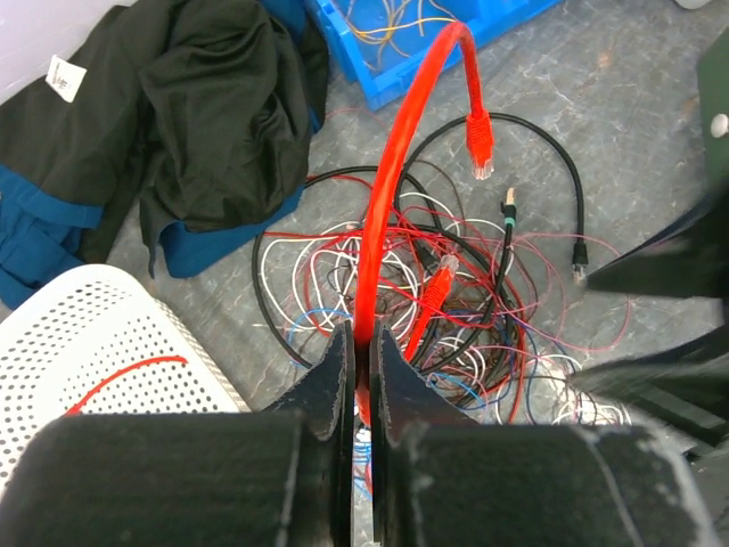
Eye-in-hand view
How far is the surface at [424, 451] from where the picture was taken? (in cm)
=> It's about 3.2 cm away.
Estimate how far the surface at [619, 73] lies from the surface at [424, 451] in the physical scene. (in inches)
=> ~22.5 in
